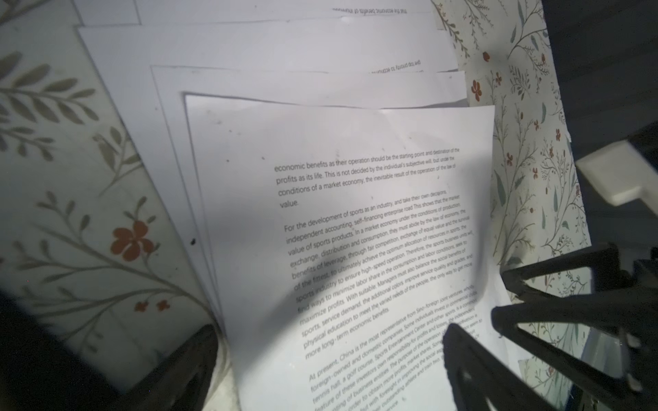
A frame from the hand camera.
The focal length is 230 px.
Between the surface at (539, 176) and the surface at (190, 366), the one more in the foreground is the surface at (190, 366).
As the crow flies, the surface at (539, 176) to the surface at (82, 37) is 38.8 cm.
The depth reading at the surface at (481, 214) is 20.4 cm.
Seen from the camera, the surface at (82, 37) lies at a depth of 8.0 cm.
